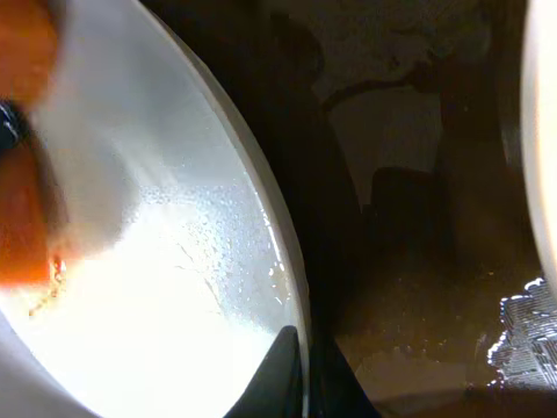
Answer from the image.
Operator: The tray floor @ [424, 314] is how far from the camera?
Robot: around 0.087 m
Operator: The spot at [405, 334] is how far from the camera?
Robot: around 0.090 m
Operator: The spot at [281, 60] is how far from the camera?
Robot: around 0.086 m
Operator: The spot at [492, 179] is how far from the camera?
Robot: around 0.072 m
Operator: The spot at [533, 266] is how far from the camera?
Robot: around 0.073 m
